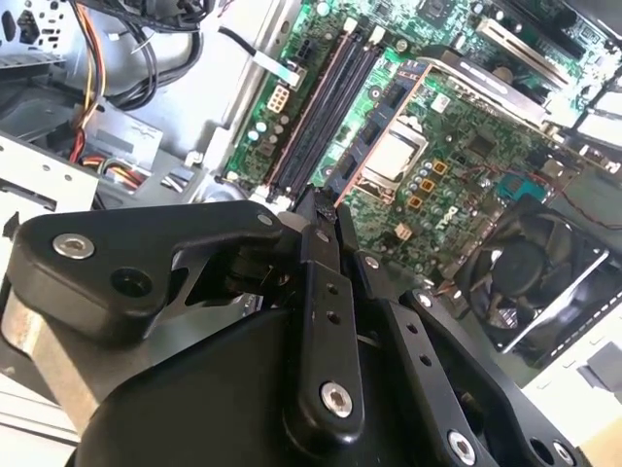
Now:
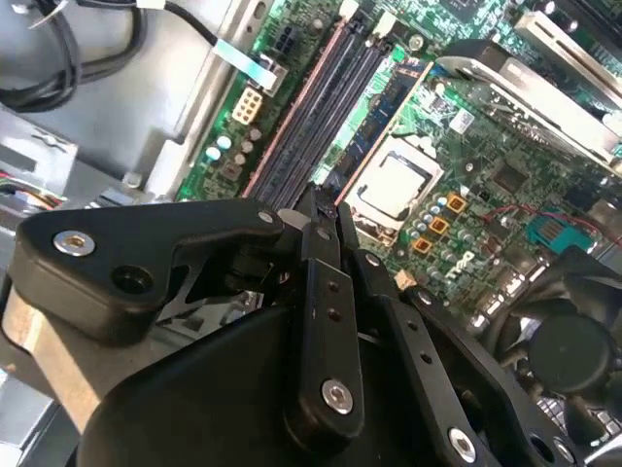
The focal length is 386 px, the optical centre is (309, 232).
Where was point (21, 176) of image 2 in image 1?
[123, 156]
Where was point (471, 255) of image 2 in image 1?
[455, 209]
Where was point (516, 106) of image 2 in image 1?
[469, 91]
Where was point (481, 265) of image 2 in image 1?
[464, 217]
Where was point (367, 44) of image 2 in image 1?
[365, 49]
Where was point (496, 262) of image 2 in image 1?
[474, 213]
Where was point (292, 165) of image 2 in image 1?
[312, 143]
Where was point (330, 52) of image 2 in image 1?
[338, 56]
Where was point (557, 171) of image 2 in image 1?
[518, 139]
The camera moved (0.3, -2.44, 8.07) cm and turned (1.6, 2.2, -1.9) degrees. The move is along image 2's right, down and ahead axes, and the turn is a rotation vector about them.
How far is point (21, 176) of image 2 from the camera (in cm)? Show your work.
Same point in image 1: (123, 156)
Lens distortion: small
With the camera's turn undone = (123, 156) rotated by (-1.6, -2.2, 1.9) degrees = (108, 159)
Parallax in x = 108 - 21 = 87 px
Pixels from centre = 108 - 309 = -201 px
Depth = (focal length × move right - pixels from centre × move ahead) / parallax = (386 × 0.3 - (-201) × 8.07) / 87 = (115.8 - (-1622.07)) / 87 = 1737.87 / 87 = 20.0 cm
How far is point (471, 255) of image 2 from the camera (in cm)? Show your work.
Same point in image 1: (455, 209)
Lens distortion: small
With the camera's turn undone = (455, 209) rotated by (-1.6, -2.2, 1.9) degrees = (439, 225)
Parallax in x = 439 - 471 = -32 px
Pixels from centre = 439 - 309 = 130 px
Depth = (focal length × move right - pixels from centre × move ahead) / parallax = (386 × 0.3 - 130 × 8.07) / (-32) = (115.8 - 1049.1) / (-32) = -933.3 / (-32) = 29.2 cm
